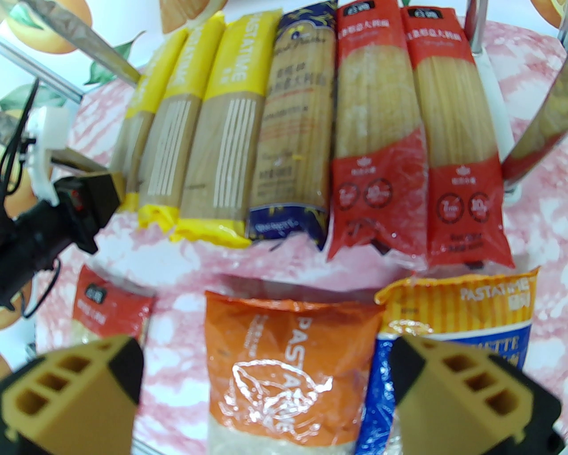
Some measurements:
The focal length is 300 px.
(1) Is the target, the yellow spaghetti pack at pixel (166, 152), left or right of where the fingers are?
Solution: Left.
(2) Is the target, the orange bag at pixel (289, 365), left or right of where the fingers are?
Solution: Right.
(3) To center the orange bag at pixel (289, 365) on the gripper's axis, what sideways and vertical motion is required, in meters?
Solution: Right by 0.018 m, down by 0.141 m.
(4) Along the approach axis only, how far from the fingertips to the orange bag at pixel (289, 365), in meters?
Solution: 0.092 m.
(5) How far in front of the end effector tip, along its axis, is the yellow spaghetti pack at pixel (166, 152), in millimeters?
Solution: 221 mm.
